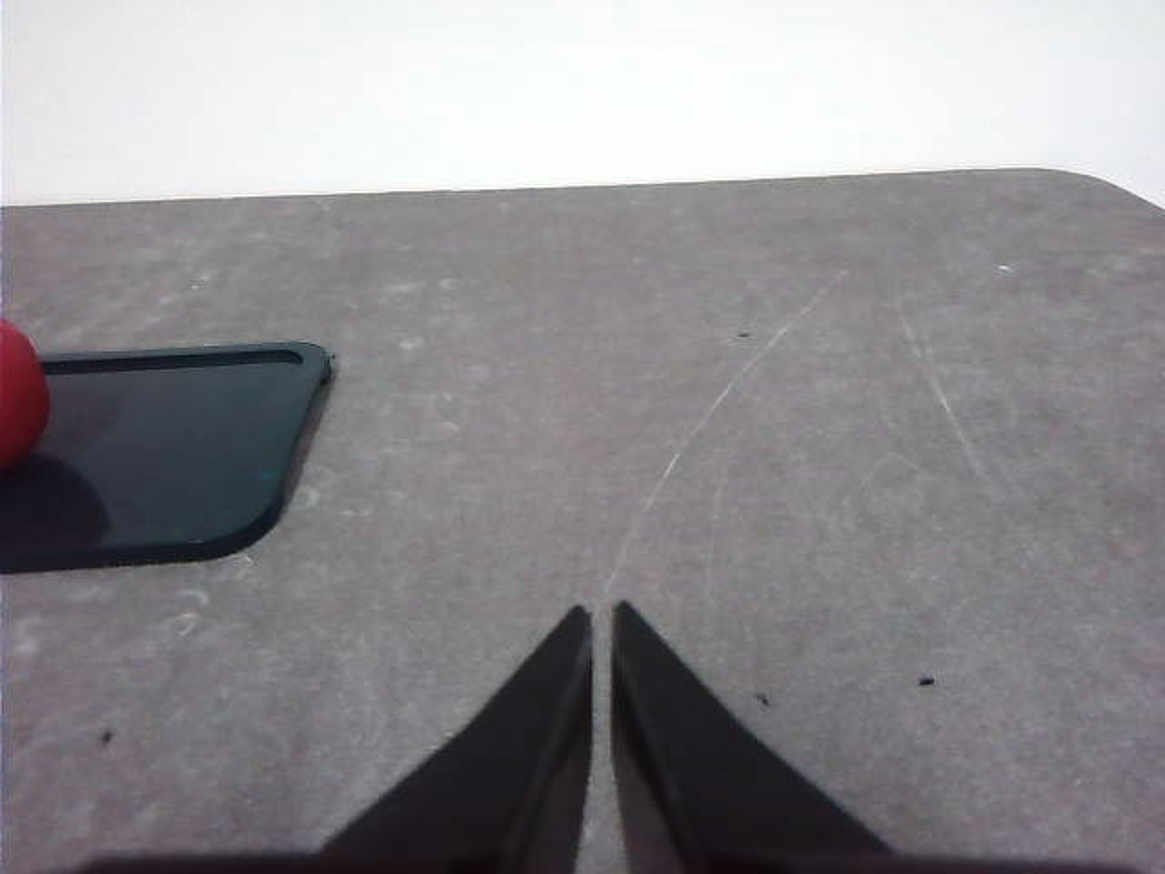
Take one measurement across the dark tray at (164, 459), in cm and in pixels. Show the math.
Real span ≈ 11.7 cm
Opposite edges: (20, 463), (295, 449)
Apparent span = √((295 − 20)² + (463 − 449)²) = 275 px
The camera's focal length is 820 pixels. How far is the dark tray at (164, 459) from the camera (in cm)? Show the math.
Distance = focal length × real span ÷ apparent span = 820 × 11.7 ÷ 275 = 34.9 cm
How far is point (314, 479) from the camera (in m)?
0.351
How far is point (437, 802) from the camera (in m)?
0.073
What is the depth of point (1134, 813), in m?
0.224
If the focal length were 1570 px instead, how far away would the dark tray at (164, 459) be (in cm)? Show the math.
Distance = focal length × real span ÷ apparent span = 1570 × 11.7 ÷ 275 = 66.8 cm
